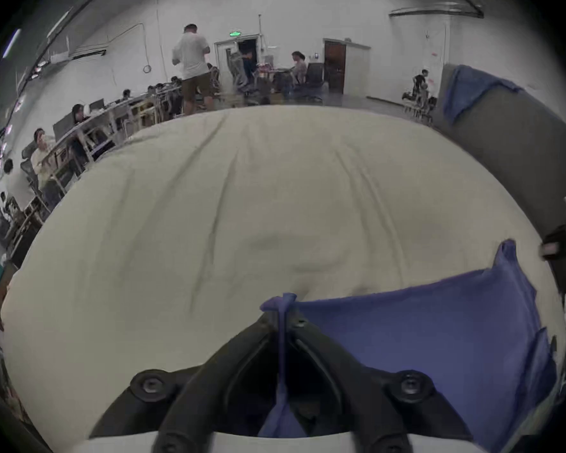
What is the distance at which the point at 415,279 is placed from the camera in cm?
19.0

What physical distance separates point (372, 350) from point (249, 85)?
3953mm

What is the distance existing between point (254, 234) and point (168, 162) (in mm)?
371

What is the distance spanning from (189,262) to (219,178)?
7.47 inches

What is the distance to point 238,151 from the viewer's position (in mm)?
421

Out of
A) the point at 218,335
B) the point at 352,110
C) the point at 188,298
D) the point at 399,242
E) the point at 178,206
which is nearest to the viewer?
the point at 218,335

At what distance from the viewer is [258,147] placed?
43.6 centimetres

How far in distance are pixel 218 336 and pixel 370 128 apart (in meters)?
0.778

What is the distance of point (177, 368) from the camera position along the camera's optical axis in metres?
0.125

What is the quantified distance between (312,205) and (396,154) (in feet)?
1.202

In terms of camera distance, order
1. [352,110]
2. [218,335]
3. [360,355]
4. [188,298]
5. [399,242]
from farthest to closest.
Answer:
[352,110]
[399,242]
[188,298]
[218,335]
[360,355]

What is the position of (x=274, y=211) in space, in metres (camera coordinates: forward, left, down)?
(0.272, 0.013, -0.022)

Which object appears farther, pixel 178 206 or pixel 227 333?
pixel 178 206

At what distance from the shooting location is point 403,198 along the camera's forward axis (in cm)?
29.9

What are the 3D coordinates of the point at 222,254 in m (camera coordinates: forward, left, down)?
(0.221, 0.077, 0.036)

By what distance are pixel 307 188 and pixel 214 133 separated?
43.2cm

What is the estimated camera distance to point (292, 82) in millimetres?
3384

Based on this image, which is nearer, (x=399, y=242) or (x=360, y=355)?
(x=360, y=355)

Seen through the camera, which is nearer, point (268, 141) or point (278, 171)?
point (278, 171)

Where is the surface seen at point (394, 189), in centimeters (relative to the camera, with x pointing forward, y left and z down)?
(31.8, -22.3, -7.6)

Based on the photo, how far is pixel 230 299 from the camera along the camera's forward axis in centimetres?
18.2

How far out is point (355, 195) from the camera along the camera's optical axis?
0.299m

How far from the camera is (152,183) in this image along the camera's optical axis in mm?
347
